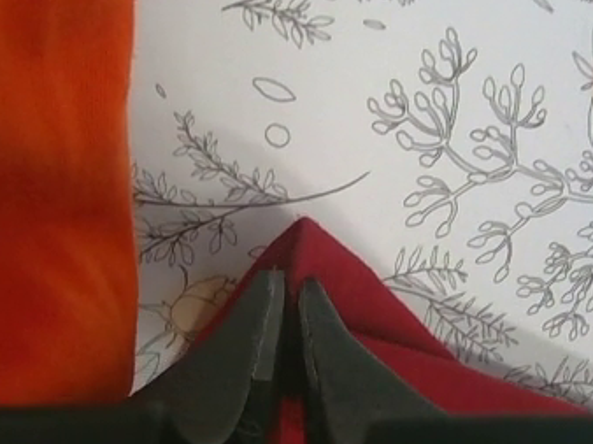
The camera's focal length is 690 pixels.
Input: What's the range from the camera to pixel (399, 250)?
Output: 18.8 cm
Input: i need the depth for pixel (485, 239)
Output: 19.5 cm
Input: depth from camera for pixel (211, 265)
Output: 17.4 cm
